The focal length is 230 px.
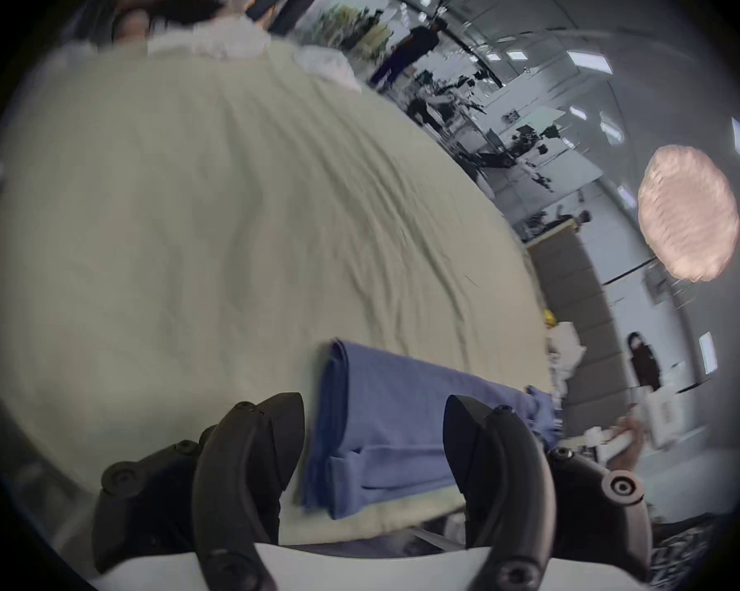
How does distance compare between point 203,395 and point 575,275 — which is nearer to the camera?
point 203,395

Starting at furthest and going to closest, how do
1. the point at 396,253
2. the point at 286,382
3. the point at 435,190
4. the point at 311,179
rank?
the point at 435,190 → the point at 396,253 → the point at 311,179 → the point at 286,382

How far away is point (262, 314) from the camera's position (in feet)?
0.46

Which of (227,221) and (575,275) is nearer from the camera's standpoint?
(227,221)

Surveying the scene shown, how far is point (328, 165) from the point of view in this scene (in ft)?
0.80

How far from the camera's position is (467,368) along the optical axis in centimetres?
29.5

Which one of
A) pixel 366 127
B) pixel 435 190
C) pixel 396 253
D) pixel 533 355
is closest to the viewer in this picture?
pixel 396 253

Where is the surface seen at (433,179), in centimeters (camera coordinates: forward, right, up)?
(50.1, 15.0, 28.0)

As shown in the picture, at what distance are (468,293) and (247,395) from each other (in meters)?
0.36

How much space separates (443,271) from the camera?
0.34m

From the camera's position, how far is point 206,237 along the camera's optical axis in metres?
0.13

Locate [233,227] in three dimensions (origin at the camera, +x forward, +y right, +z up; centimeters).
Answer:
(14.5, -9.8, 4.9)

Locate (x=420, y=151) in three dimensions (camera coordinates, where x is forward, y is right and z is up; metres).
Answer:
(0.533, 0.131, 0.382)

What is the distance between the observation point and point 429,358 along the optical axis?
9.52 inches

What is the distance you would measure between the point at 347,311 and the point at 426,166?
488mm

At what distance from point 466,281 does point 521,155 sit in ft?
8.62

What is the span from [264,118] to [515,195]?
3.57 metres

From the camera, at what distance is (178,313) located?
104mm

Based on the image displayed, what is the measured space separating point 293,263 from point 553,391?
1.05 meters

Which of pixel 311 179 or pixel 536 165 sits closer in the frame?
pixel 311 179

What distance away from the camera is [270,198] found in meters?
0.17

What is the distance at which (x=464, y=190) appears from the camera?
70.4 centimetres

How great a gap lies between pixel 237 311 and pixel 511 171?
4.25 m
